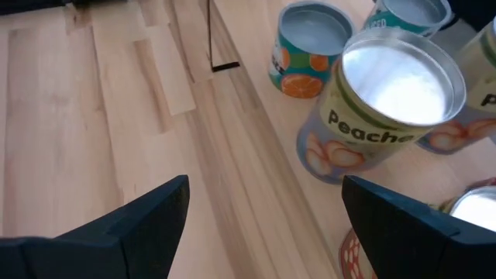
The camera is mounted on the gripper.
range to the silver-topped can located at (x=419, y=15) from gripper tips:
24cm
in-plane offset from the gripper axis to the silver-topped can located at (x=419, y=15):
15cm right, then 8cm up
